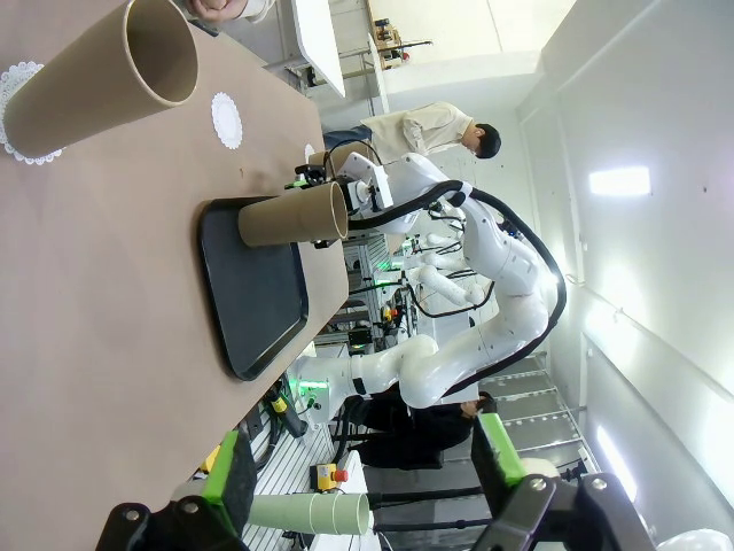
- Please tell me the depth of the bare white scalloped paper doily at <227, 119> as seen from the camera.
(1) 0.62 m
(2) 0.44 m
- 1
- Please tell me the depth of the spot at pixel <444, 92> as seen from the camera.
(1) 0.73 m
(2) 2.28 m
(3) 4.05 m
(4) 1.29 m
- 3
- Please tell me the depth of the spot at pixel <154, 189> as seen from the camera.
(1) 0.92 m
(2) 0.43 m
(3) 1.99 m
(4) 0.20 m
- 2
